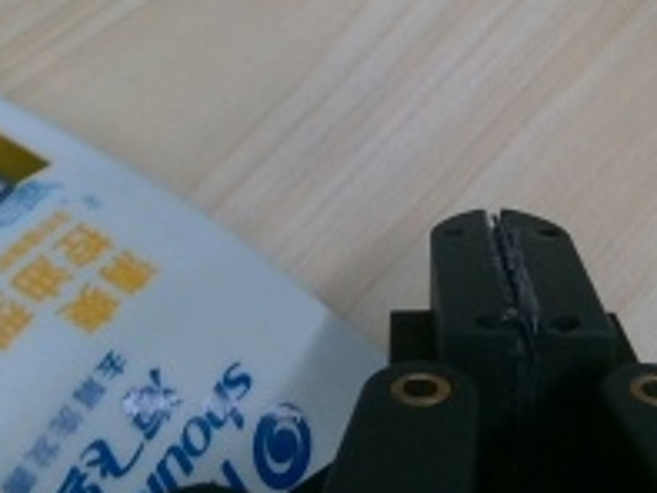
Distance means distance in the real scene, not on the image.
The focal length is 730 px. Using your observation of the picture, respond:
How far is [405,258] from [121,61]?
7.0 cm

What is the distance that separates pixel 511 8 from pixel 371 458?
0.396 feet

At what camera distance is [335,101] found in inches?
5.78

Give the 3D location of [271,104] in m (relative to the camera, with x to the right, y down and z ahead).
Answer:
(-0.011, -0.028, 0.147)

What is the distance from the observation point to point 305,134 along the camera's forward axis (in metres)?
0.144

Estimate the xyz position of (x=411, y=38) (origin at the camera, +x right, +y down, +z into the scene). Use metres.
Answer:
(0.018, -0.044, 0.151)

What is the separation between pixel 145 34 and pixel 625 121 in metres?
0.101

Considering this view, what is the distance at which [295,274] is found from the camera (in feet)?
0.443

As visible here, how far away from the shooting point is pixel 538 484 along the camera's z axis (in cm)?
7.8

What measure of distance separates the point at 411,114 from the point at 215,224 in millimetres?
45

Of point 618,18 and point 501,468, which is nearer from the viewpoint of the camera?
point 501,468

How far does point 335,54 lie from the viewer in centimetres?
15.0

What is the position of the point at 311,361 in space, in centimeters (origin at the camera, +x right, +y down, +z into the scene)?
(-0.2, 1.6, 10.3)

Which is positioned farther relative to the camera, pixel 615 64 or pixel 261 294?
pixel 615 64

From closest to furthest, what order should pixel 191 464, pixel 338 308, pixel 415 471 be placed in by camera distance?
pixel 415 471, pixel 191 464, pixel 338 308

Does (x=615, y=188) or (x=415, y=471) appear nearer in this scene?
(x=415, y=471)

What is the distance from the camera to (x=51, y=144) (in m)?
0.137

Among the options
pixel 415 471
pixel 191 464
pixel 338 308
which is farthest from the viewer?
pixel 338 308

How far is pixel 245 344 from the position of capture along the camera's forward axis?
0.397 ft

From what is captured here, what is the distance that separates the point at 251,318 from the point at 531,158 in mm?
63

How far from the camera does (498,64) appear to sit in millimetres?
148

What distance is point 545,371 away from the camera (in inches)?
2.98

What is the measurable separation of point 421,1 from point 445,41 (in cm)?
1.1
